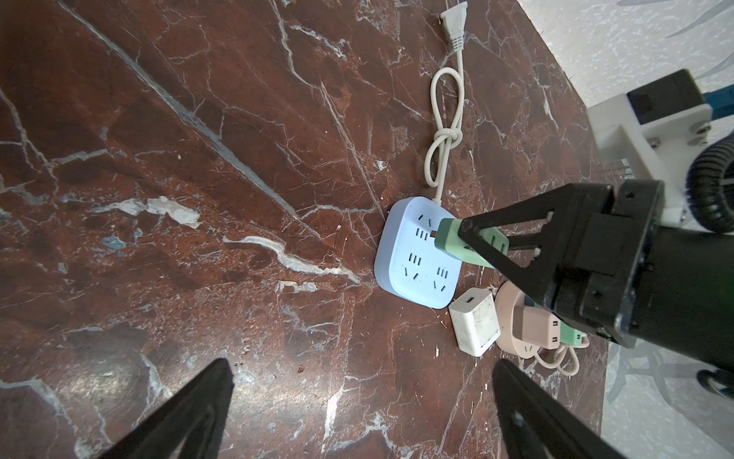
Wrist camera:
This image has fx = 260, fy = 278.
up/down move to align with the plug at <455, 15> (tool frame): 164 mm up.
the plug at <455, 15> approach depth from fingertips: 321 mm.
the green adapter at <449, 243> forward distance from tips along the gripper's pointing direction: 121 mm.
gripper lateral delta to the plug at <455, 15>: 112 mm right.
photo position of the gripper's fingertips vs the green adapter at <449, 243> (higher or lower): Lower.
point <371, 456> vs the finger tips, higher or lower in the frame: Lower.
